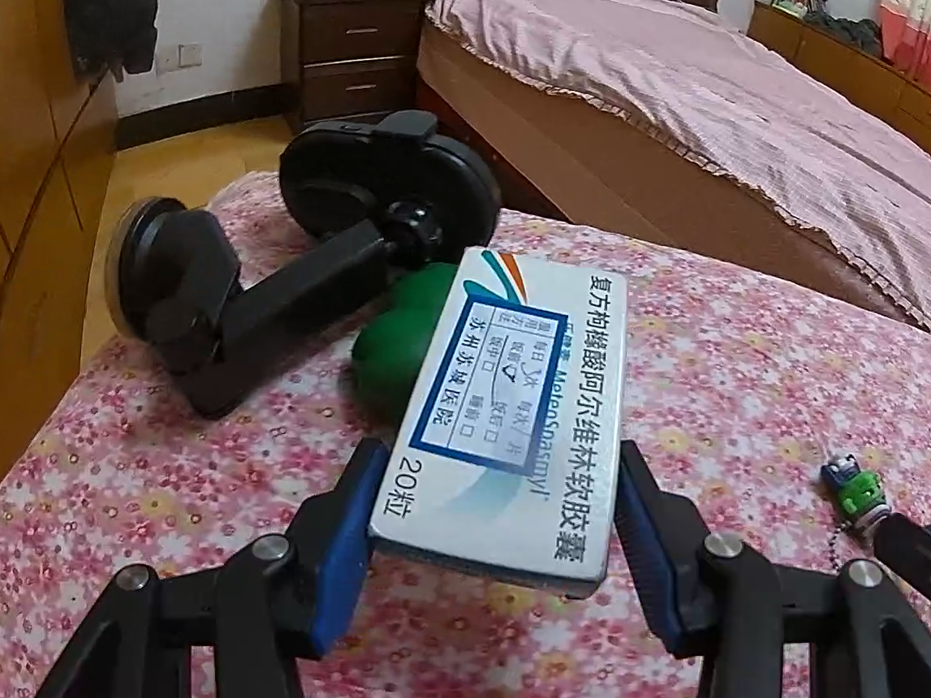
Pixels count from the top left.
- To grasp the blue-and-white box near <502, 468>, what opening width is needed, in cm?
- Around 4.8cm
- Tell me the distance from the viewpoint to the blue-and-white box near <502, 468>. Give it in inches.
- Around 4.0in
